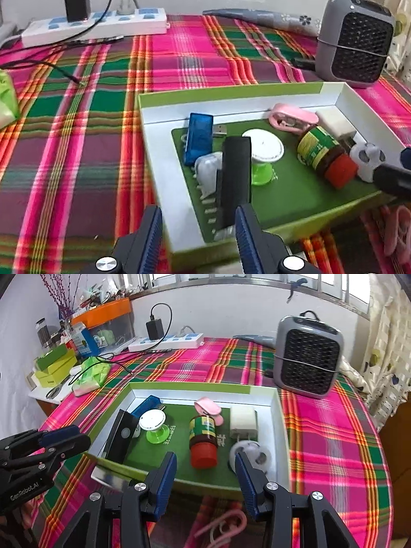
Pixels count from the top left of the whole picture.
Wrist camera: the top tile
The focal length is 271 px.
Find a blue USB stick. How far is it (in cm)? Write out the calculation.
Location: (199, 131)
Edge pixels: (185, 139), (212, 141)
Span in pixels = √((212 − 185)² + (141 − 139)²) = 27 px
Real span ≈ 2.3 cm
Depth = focal length × real span ÷ span in pixels = 271 × 2.3 ÷ 27 = 23.1 cm
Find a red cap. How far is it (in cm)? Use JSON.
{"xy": [341, 172], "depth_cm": 19.5}
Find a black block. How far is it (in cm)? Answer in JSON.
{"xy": [237, 173], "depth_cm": 16.1}
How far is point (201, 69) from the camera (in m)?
0.334
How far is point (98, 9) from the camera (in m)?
0.561
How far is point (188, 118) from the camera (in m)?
0.259
